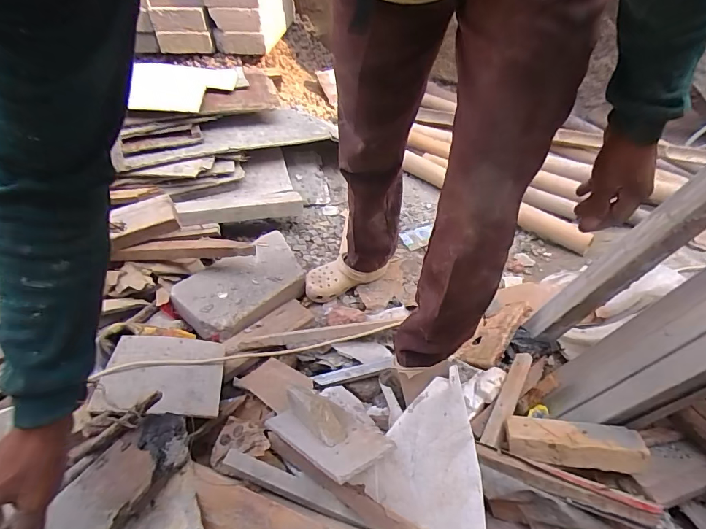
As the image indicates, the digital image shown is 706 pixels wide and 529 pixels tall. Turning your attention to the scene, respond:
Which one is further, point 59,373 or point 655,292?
point 655,292

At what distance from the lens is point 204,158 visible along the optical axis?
1.169m

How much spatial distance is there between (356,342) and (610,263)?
20.68 inches

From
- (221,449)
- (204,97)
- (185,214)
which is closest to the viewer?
(221,449)

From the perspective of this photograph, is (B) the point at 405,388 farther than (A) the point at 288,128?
No

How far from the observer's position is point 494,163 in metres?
0.445

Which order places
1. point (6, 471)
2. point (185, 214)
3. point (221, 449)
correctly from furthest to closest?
point (185, 214) → point (221, 449) → point (6, 471)

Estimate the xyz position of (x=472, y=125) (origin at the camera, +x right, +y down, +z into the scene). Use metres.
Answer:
(0.135, -0.157, 0.460)

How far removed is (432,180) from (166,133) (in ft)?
2.830

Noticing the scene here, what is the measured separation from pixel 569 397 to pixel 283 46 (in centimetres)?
164.4

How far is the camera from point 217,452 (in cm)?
62.7

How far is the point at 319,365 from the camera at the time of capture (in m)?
0.911

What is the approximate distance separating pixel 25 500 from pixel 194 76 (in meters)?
1.133

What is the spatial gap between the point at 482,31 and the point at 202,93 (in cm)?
99.1

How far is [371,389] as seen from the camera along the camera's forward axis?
847 mm

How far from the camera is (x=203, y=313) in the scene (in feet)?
2.963

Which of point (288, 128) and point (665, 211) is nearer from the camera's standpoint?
point (665, 211)

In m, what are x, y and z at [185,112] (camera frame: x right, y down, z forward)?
(-0.478, -0.435, 1.158)

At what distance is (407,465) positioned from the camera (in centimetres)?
54.0

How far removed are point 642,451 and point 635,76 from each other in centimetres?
51.9

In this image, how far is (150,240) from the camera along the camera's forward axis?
3.207 ft

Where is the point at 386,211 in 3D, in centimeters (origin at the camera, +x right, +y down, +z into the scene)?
(7.5, -11.8, 90.4)

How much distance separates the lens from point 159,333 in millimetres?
822
